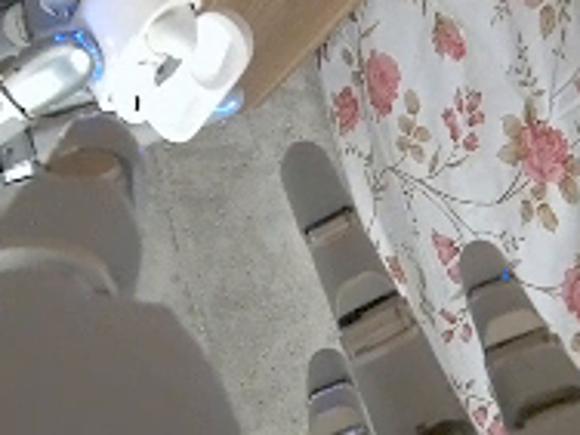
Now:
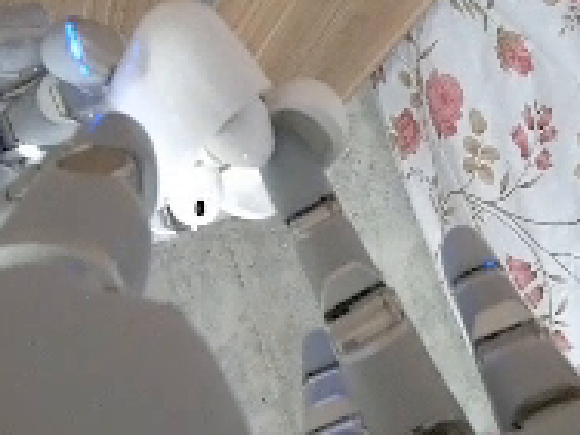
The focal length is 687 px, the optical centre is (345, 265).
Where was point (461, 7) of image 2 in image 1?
out of view
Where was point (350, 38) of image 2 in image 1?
[294, 10]
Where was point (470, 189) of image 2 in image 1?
[402, 167]
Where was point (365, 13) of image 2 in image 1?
out of view
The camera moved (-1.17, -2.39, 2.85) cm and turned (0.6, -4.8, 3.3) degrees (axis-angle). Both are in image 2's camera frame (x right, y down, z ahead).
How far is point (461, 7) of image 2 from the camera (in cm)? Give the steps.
In image 1: out of view, so can't triangulate
Depth by eye ≈ 68.8 cm
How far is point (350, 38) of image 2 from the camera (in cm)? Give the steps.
In image 1: (294, 10)
Lens distortion: small, but non-square pixels can throw off triangulation
Depth by eye ≈ 69.1 cm
